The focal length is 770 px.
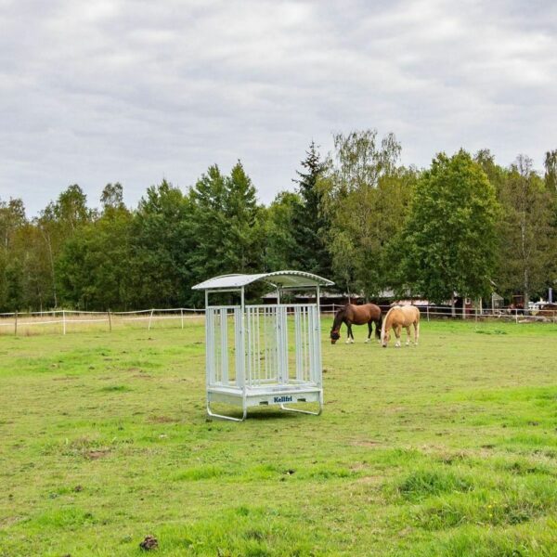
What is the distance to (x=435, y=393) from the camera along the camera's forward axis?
14.6 meters

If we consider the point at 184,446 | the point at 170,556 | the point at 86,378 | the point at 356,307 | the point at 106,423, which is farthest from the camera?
the point at 356,307

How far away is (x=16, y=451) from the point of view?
9.66 m

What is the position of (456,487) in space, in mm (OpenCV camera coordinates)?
(1462, 1722, 6340)

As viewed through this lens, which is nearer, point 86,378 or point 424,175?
point 86,378

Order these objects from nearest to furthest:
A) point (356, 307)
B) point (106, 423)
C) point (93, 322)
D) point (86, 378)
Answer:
1. point (106, 423)
2. point (86, 378)
3. point (356, 307)
4. point (93, 322)

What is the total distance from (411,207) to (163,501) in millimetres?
51035

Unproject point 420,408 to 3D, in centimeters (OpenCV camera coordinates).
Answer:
(232, 210, 1252)

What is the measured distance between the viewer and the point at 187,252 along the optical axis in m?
70.5

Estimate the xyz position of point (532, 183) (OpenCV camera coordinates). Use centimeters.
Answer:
(1908, -715, 5791)

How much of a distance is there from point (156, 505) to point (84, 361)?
16.0 metres

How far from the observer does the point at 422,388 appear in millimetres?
15492

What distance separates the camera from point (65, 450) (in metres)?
9.59

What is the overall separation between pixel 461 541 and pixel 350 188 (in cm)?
5514

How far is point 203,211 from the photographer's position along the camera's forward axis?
66875mm

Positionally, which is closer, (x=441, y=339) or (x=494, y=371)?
(x=494, y=371)

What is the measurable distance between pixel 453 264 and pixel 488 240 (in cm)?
313

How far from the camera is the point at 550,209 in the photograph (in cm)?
5725

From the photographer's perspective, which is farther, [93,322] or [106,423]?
[93,322]

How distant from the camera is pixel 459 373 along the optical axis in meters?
18.2

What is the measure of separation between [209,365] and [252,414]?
1.11 metres

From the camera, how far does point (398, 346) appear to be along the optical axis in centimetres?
2795

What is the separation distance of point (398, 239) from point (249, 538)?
2058 inches
